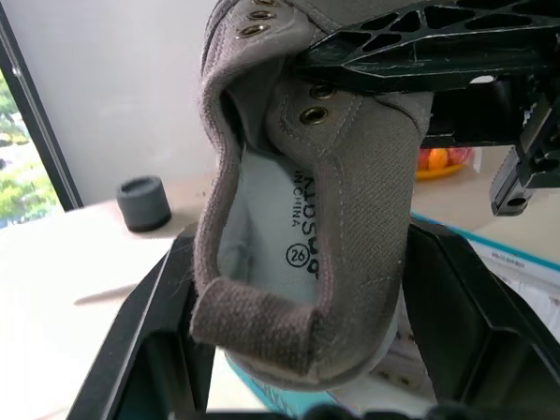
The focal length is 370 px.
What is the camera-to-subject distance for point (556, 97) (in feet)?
0.295

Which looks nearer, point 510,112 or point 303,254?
point 303,254

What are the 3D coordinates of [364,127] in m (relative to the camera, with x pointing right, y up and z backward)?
(0.019, 0.018, -0.082)

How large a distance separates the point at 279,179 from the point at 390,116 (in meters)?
0.029

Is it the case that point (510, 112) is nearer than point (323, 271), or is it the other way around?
point (323, 271)

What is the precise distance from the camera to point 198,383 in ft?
0.230

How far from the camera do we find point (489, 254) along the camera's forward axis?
0.266 metres

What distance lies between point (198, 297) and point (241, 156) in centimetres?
3.1

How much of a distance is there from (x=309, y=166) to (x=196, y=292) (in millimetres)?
35

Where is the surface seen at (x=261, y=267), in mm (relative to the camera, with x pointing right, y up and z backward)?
(-4, -12, -78)

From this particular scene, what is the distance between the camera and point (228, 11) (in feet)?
0.309

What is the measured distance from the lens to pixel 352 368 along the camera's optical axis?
0.208ft

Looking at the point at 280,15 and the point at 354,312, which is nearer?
the point at 354,312

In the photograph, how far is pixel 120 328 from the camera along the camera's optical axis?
2.44 inches

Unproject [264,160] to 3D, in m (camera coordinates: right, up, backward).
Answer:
(-0.004, 0.012, -0.088)

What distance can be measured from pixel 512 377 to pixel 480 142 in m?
0.082

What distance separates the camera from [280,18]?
91mm

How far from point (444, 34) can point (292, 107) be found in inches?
1.54

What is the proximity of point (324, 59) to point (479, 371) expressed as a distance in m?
0.073

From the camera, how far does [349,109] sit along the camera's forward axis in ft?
0.279

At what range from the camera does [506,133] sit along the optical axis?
11.7cm
